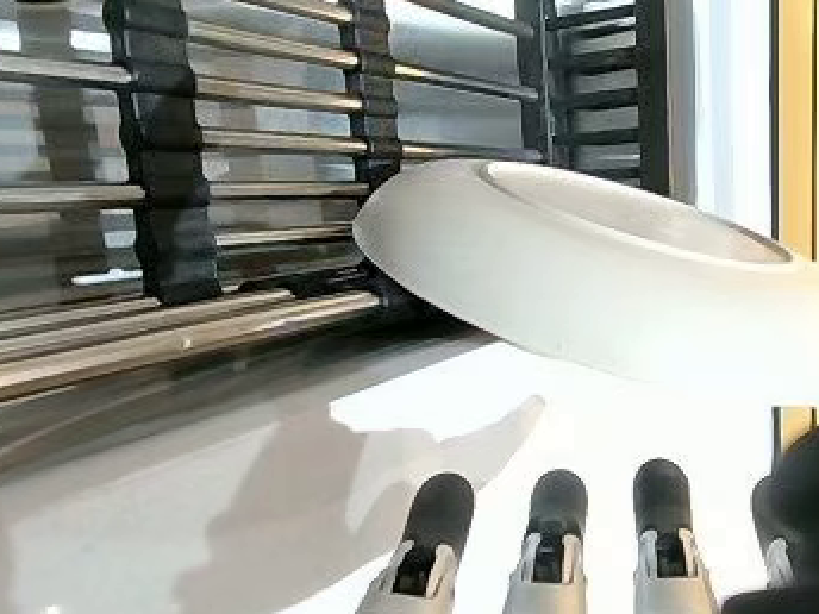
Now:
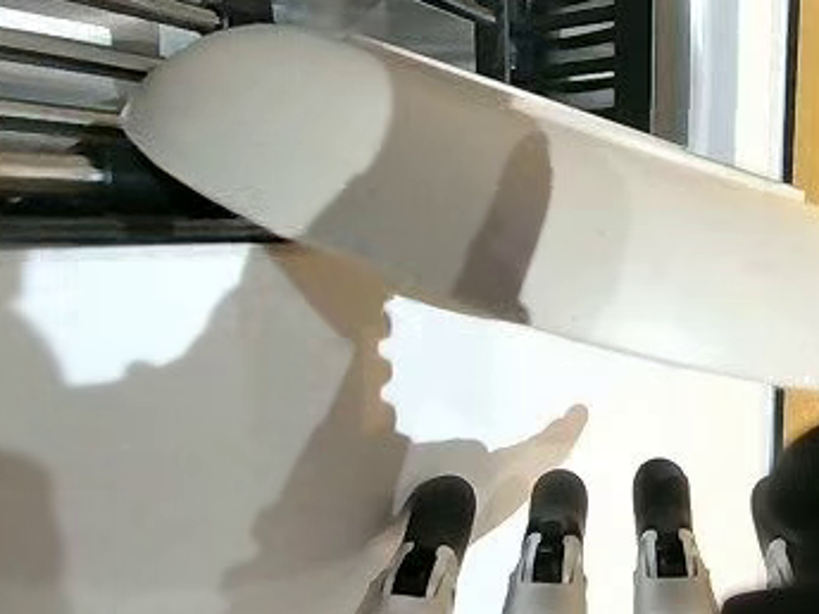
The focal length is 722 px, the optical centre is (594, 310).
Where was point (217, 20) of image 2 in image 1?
[365, 147]
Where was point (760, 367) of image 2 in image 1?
[790, 399]
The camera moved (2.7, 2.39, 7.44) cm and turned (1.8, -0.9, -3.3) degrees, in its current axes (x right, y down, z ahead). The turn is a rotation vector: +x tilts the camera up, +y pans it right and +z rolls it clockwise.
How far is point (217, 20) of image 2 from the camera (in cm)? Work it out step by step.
In image 1: (365, 147)
Lens distortion: small
With the camera's turn undone = (365, 147) rotated by (-1.8, 0.9, 3.3) degrees = (388, 159)
Shift in x = 388 − 217 = 171 px
Pixels from centre = 388 − 594 = -206 px
Depth = (focal length × move right − pixels from centre × move ahead) / shift = (722 × 2.7 − (-206) × 7.44) / 171 = (1949.4 − (-1532.64)) / 171 = 3482.04 / 171 = 20.4 cm
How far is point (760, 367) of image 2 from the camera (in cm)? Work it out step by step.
In image 1: (790, 399)
Lens distortion: small
With the camera's turn undone = (790, 399) rotated by (-1.8, 0.9, 3.3) degrees = (797, 434)
Shift in y = 434 − 367 = 67 px
Pixels from centre = 434 − 310 = 124 px
Depth = (focal length × move down − pixels from centre × move ahead) / shift = (722 × 2.39 − 124 × 7.44) / 67 = (1725.58 − 922.56) / 67 = 803.02 / 67 = 12.0 cm
